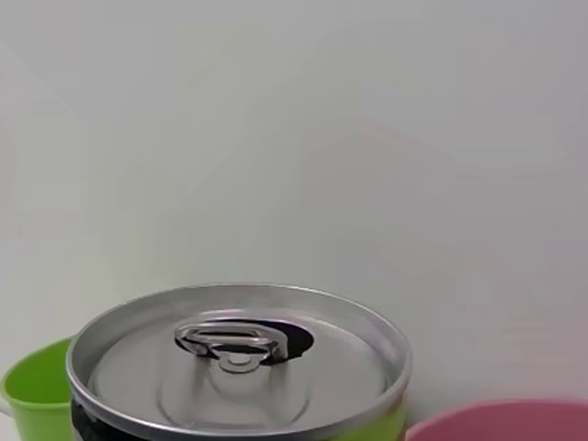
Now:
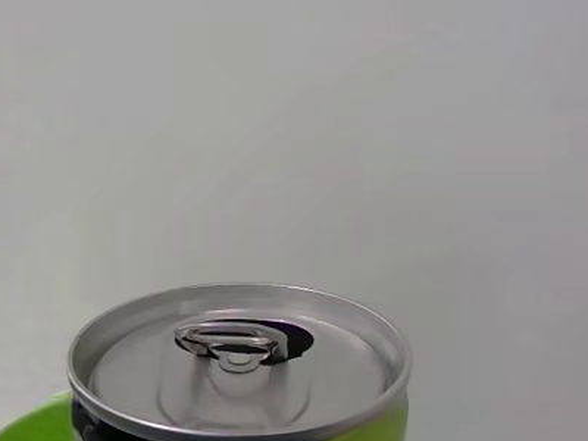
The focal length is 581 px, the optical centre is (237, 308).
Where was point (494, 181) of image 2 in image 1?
[400, 115]
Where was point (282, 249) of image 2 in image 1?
[252, 187]
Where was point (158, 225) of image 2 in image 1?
[151, 182]
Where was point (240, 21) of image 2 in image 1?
[213, 10]
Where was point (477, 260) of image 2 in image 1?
[393, 176]
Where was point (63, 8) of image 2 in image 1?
[68, 8]
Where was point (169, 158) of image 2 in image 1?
[159, 124]
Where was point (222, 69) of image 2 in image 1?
[201, 49]
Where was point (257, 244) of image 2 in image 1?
[233, 186]
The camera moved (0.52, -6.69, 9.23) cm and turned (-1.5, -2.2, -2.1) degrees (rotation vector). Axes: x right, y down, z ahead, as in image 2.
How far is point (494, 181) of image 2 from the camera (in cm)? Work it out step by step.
In image 1: (400, 115)
Lens distortion: small
Corrected for the turn = (400, 115) rotated by (1.5, 2.2, 2.1) degrees = (433, 102)
Disparity in y = 102 − 181 = -79 px
Pixels from centre = 102 − 308 = -206 px
Depth = (focal length × move down − pixels from centre × move ahead) ÷ disparity = (581 × (-6.69) − (-206) × 9.23) ÷ (-79) = (-3886.89 − (-1901.38)) ÷ (-79) = -1985.51 ÷ (-79) = 25.1 cm
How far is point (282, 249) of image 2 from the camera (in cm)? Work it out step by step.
In image 1: (252, 187)
Lens distortion: small
Corrected for the turn = (252, 187) rotated by (1.5, 2.2, 2.1) degrees = (279, 172)
Disparity in y = 172 − 249 = -77 px
Pixels from centre = 172 − 308 = -136 px
Depth = (focal length × move down − pixels from centre × move ahead) ÷ disparity = (581 × (-6.69) − (-136) × 9.23) ÷ (-77) = (-3886.89 − (-1255.28)) ÷ (-77) = -2631.61 ÷ (-77) = 34.2 cm
